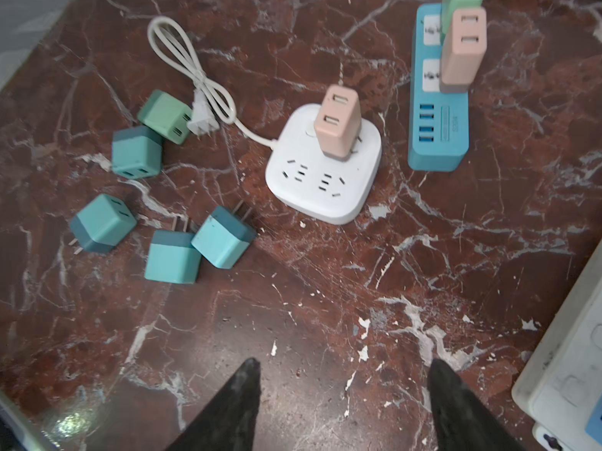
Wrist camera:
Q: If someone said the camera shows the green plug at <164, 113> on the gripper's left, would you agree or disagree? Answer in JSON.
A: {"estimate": "agree"}
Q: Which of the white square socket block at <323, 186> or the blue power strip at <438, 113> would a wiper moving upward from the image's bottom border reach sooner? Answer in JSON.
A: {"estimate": "the white square socket block"}
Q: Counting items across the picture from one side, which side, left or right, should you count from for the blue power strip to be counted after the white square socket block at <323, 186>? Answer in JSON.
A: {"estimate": "left"}
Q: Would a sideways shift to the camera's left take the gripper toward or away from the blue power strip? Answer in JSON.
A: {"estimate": "away from"}
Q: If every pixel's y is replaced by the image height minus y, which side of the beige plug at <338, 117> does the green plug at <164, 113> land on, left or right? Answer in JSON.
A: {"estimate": "left"}
